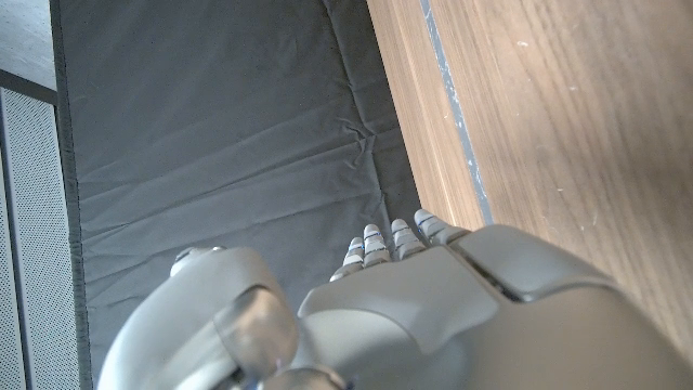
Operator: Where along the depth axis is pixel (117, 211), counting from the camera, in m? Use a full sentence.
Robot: The range from the camera to pixel (117, 211) is 0.599 m.
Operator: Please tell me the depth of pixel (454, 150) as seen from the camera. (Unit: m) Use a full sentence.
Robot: From the lens, pixel (454, 150) is about 0.278 m away.
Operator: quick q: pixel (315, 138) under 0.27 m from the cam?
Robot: No
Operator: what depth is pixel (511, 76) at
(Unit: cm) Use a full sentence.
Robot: The depth of pixel (511, 76) is 16.0 cm.
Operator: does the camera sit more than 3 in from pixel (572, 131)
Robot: Yes
